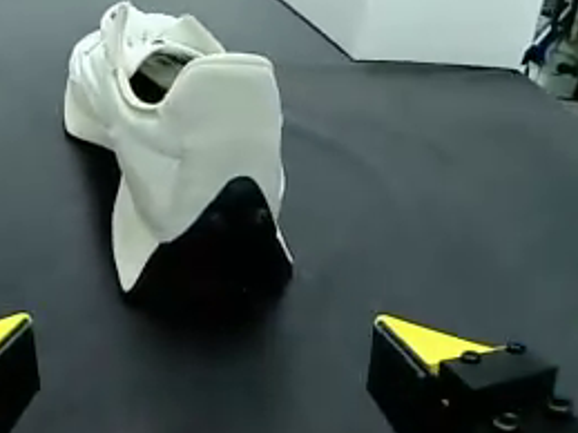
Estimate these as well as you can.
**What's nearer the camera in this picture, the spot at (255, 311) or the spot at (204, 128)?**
That would be the spot at (204, 128).

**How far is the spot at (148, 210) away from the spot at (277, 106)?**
Just about 7.5 cm.

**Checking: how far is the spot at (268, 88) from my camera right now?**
Its depth is about 18.0 cm.

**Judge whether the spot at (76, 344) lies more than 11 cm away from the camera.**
yes

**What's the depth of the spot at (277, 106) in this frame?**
Depth: 18.7 cm.

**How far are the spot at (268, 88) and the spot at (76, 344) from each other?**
Approximately 14.4 cm.

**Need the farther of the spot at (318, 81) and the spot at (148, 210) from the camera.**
The spot at (318, 81) sits farther back.

